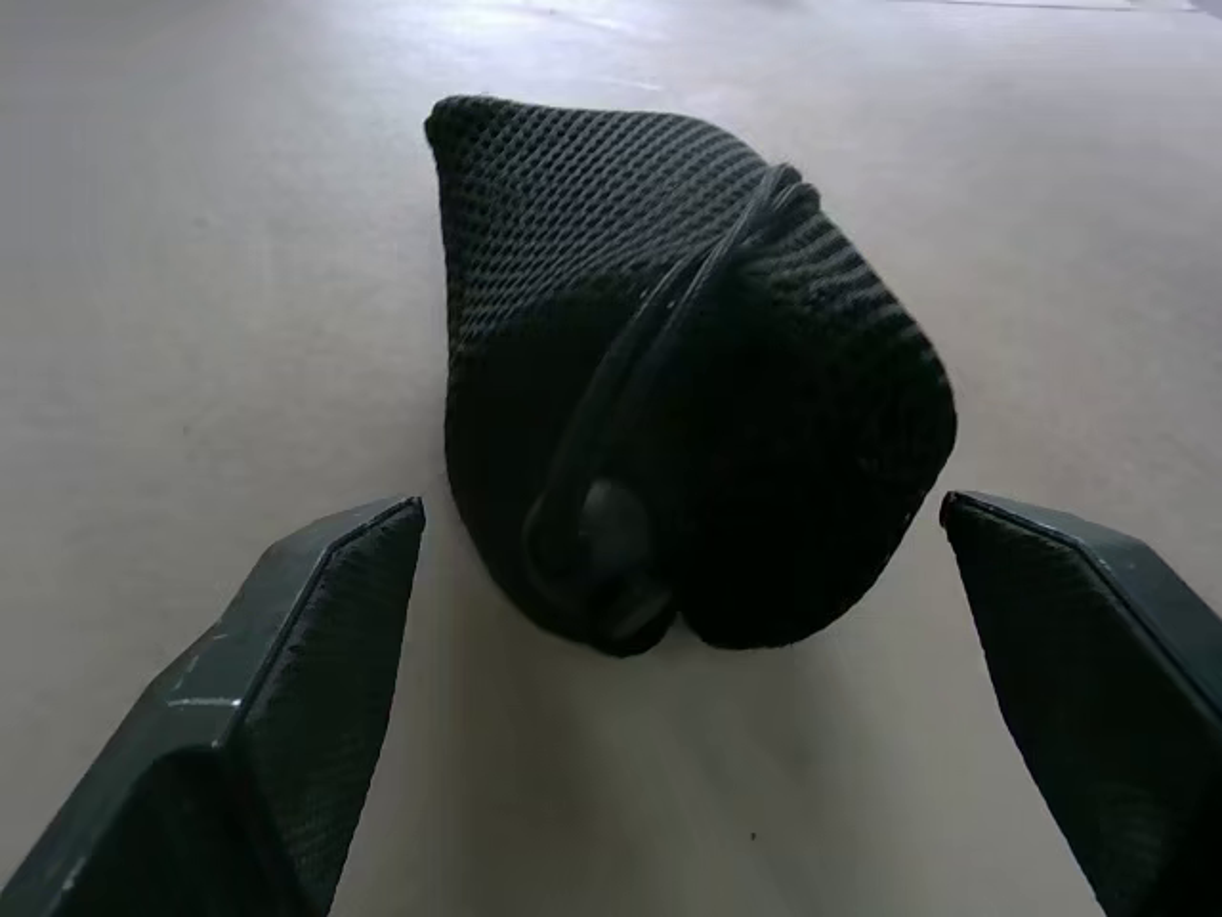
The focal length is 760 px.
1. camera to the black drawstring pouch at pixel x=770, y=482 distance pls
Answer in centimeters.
10.2 centimeters
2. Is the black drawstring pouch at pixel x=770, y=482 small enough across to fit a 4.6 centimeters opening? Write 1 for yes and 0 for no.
0
